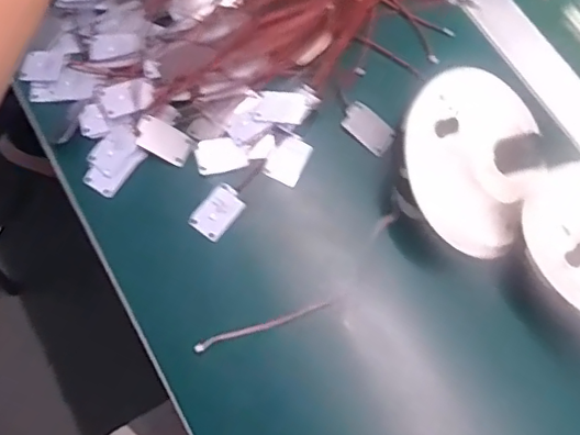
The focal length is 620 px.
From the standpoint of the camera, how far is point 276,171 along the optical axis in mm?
468

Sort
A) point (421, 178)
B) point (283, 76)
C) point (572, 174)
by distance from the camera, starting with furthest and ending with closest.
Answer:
point (283, 76)
point (572, 174)
point (421, 178)

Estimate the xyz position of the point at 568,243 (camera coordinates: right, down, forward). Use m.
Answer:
(0.176, 0.016, 0.391)

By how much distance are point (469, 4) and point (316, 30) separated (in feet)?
0.439

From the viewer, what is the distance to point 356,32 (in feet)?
1.615

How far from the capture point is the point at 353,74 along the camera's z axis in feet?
1.594

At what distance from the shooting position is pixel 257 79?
0.478 m

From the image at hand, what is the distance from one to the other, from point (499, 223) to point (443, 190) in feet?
0.151

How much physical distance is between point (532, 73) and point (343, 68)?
150mm

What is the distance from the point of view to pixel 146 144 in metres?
0.454

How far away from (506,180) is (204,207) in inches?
8.26

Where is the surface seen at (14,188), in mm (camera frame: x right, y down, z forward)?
(-450, -48, 1015)

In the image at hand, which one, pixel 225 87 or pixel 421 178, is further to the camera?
pixel 225 87

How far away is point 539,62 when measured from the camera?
49.7cm

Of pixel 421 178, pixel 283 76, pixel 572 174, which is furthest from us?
pixel 283 76

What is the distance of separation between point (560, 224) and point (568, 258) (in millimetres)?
31

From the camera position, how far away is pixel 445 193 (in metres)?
0.401

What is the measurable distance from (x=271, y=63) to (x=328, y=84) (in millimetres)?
47

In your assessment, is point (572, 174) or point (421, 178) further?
point (572, 174)

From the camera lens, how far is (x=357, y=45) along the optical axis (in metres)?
0.490

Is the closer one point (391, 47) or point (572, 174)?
point (572, 174)

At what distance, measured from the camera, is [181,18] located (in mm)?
486

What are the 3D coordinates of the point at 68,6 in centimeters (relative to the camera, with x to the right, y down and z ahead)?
(-17.2, -16.5, 48.3)
